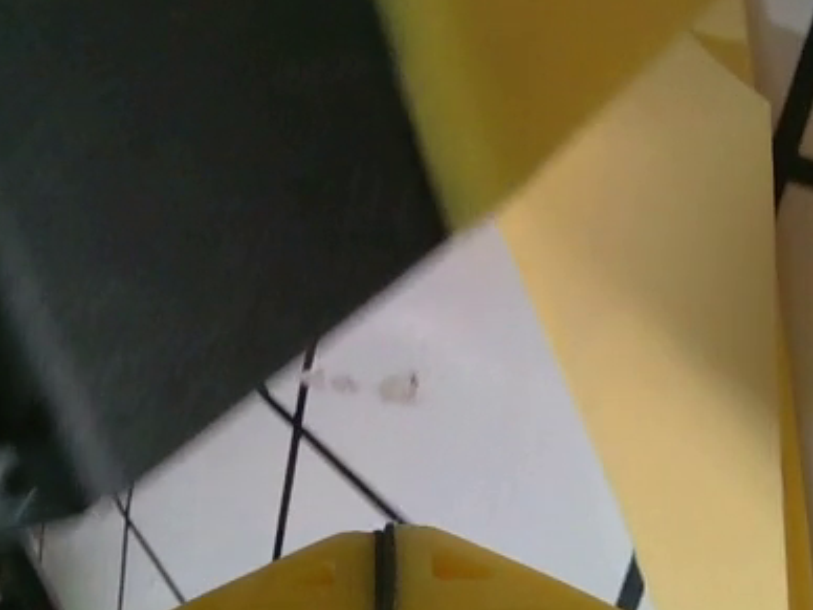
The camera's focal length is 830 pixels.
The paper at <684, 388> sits 12.9 centimeters from the camera.
